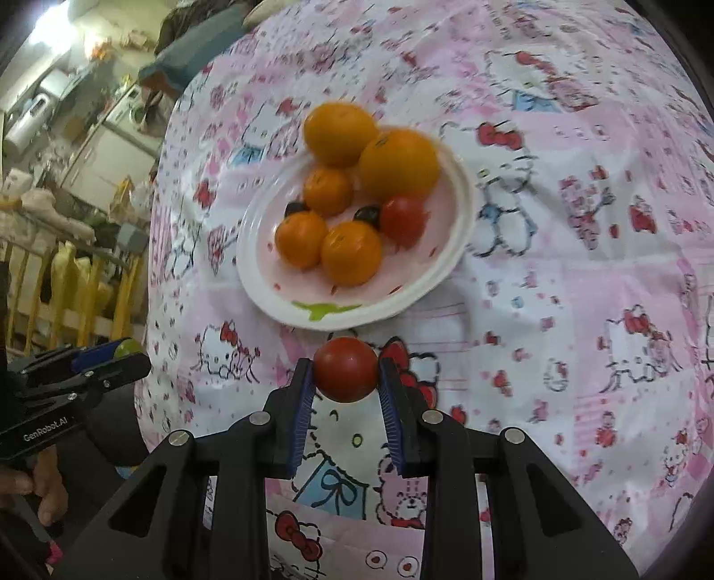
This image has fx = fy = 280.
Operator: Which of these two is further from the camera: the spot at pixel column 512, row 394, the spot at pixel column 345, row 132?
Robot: The spot at pixel column 345, row 132
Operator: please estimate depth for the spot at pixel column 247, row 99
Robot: Approximately 33.1cm
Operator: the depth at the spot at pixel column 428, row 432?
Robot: Approximately 7.0cm
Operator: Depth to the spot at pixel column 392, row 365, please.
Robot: Approximately 11.2cm
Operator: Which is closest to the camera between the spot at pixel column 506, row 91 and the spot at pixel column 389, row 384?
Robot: The spot at pixel column 389, row 384
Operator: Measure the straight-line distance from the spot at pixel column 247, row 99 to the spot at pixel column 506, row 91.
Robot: Approximately 36.5cm
